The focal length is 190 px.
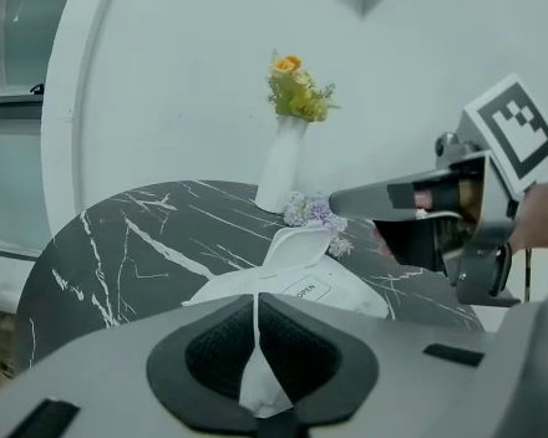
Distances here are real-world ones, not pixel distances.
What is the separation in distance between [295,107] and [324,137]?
40.6 cm

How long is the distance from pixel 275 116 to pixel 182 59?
0.365 meters

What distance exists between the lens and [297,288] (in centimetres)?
16.4

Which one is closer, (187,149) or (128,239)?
(128,239)

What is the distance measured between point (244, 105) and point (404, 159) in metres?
0.560

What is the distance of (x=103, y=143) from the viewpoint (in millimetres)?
399

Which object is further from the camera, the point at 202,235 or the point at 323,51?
the point at 323,51

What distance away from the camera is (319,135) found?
0.724 meters

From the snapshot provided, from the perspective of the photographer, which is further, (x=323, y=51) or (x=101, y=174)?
(x=323, y=51)

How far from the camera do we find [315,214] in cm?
38.4

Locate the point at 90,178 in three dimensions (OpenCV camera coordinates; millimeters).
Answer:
(-564, -119, 417)

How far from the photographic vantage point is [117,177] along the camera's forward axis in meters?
0.462

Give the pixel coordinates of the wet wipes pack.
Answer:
(295, 293)

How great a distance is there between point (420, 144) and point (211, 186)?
0.673 metres

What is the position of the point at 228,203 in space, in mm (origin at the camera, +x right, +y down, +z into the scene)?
(-114, -39, 459)

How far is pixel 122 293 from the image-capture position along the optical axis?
15.4 cm

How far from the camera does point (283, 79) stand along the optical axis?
312 mm

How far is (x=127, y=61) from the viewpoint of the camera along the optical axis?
1.077 feet
